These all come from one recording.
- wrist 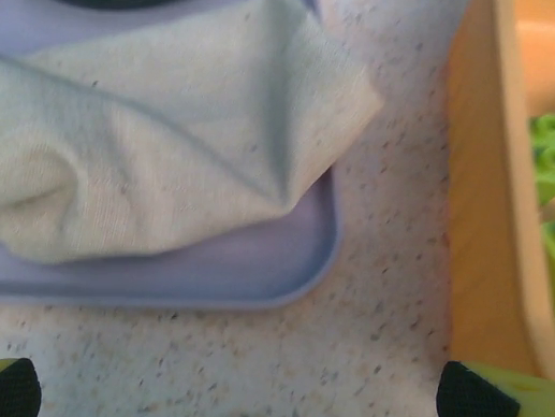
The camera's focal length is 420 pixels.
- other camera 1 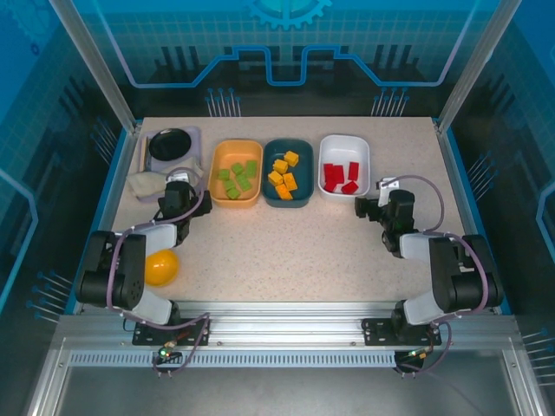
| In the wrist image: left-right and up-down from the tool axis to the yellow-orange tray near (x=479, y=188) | 8 cm right / 2 cm up. |
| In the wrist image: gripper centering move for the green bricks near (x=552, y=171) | 12 cm right / 2 cm up. |
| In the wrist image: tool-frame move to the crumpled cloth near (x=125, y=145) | 4 cm left / 3 cm up / 8 cm forward. |
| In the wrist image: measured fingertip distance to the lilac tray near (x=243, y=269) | 7 cm. |
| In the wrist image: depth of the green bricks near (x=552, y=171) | 15 cm. |
